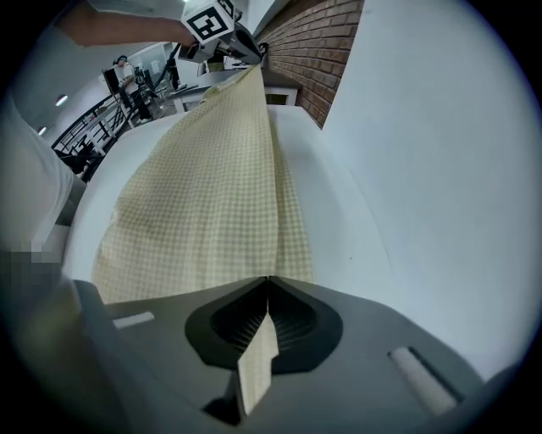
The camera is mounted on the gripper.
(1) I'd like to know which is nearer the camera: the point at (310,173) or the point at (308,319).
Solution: the point at (308,319)
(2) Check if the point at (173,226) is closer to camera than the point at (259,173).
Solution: yes
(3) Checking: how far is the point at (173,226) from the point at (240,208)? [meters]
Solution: 0.082 meters
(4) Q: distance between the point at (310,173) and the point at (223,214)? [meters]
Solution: 0.139 meters
